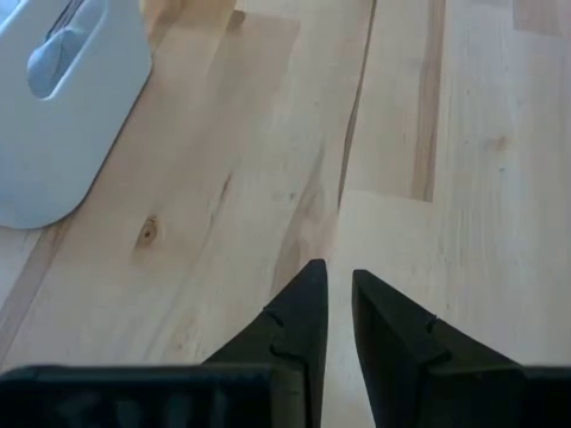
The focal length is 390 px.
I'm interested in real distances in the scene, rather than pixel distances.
**What's the straight distance from point (100, 180) over to point (359, 152)? A rough figure will do.**
Around 5 inches.

**Find out if point (359, 152) is farther than 20 inches from the camera**
No.

**Say the depth of point (568, 17). A rough figure will do.**
Around 9 inches.

**does point (275, 27) sit closer to the lens than point (100, 180) does**
No.

**Point (275, 27) from point (568, 17), distance? A rough figure will do.**
Around 7 inches.

**What is the Euclidean distance between point (299, 107) and point (4, 17)? A rough figure will do.**
Around 7 inches.

